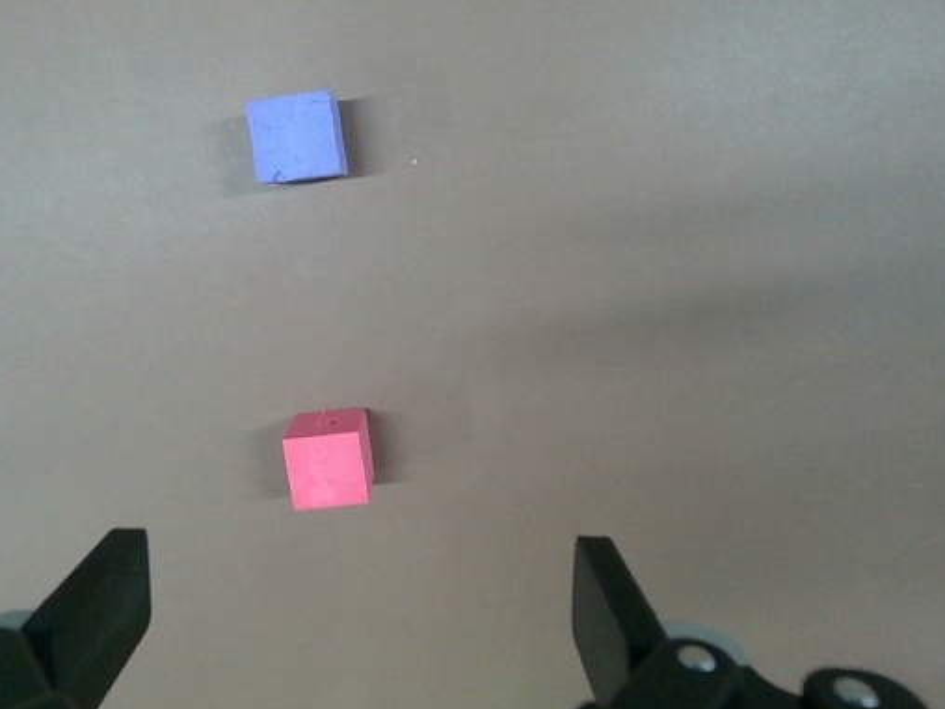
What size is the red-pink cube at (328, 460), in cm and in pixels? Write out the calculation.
Real span ~ 7.6 cm
Opposite edges: (323, 411), (333, 505)
Span in pixels = sqrt((333 - 323)**2 + (505 - 411)**2) = 95 px
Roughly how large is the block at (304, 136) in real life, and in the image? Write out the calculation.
Real span ~ 6.3 cm
Opposite edges: (254, 144), (341, 131)
Span in pixels = sqrt((341 - 254)**2 + (144 - 131)**2) = 88 px
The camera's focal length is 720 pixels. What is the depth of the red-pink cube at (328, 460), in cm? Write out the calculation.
Distance = focal length * real span / span in pixels = 720 * 7.6 / 95 = 57.6 cm
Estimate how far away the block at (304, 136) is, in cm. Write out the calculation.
Distance = focal length * real span / span in pixels = 720 * 6.3 / 88 = 51.5 cm
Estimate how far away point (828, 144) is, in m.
0.565
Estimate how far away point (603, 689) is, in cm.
9.0
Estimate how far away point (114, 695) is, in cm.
65.8
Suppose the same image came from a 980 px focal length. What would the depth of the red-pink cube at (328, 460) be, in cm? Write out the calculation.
Distance = focal length * real span / span in pixels = 980 * 7.6 / 95 = 78.4 cm
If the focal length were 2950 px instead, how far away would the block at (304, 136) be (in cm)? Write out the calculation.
Distance = focal length * real span / span in pixels = 2950 * 6.3 / 88 = 211.2 cm
